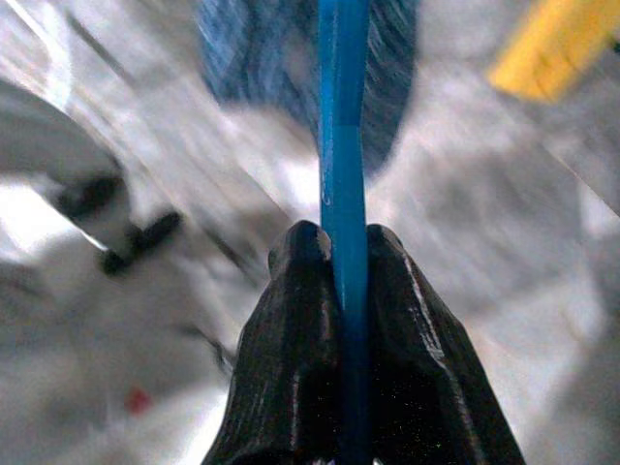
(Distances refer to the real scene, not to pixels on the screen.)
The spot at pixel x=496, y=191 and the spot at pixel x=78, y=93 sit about 974 mm from each other.
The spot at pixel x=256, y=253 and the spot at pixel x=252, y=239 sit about 30 mm from each other.
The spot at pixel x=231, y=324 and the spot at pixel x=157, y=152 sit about 411 mm from each other.
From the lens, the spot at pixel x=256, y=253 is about 807 mm away.
